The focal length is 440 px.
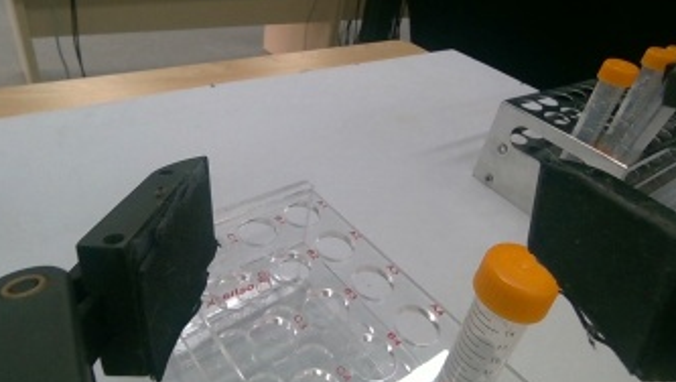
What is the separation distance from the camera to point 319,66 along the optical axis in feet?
1.92

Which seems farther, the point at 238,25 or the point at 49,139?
the point at 238,25

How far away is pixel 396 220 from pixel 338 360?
0.18m

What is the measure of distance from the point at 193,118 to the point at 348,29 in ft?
5.44

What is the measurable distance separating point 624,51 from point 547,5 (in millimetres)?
235

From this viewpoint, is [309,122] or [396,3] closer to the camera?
[309,122]

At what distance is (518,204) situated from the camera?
14.21 inches

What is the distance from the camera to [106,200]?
0.29 meters

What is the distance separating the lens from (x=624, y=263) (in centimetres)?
7.7

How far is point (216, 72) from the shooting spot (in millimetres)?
520

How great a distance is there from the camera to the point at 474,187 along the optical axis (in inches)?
14.75

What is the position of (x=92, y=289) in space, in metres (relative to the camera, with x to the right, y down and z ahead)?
(-0.037, 0.015, 0.066)

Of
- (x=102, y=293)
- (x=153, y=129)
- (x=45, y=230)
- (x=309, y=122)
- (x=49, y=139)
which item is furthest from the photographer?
(x=309, y=122)

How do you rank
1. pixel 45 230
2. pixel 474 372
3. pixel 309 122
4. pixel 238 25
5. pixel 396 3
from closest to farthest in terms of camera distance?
1. pixel 474 372
2. pixel 45 230
3. pixel 309 122
4. pixel 396 3
5. pixel 238 25

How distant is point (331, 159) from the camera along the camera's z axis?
0.38 metres

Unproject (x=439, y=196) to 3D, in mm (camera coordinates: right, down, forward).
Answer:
(81, 4, 358)

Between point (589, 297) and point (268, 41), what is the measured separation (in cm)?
252.2

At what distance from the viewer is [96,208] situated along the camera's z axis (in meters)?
0.28

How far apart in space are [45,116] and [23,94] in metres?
0.09

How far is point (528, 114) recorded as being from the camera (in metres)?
0.34

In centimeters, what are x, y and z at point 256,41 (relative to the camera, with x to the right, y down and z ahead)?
(-46.1, -84.6, 245.7)

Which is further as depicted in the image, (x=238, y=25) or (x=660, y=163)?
(x=238, y=25)
